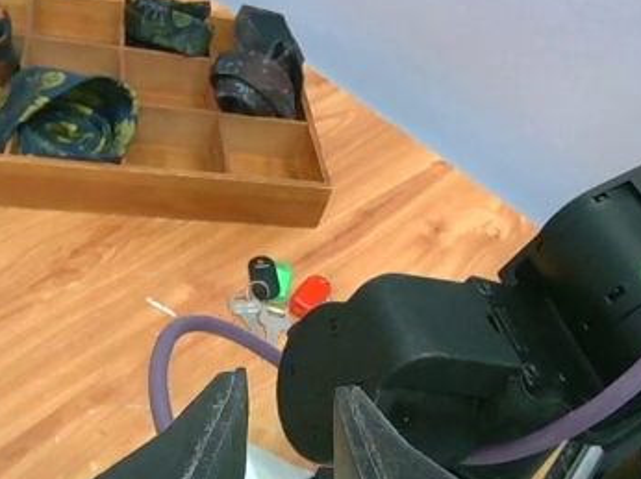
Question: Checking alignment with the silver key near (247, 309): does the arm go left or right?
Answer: left

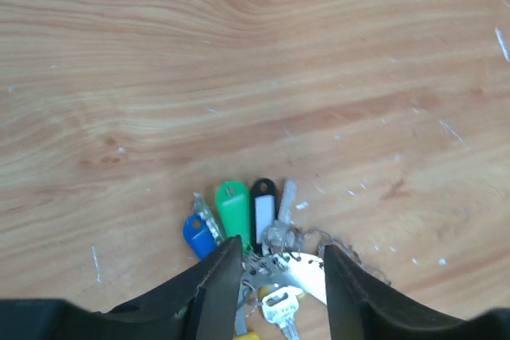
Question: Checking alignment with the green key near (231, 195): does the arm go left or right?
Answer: left

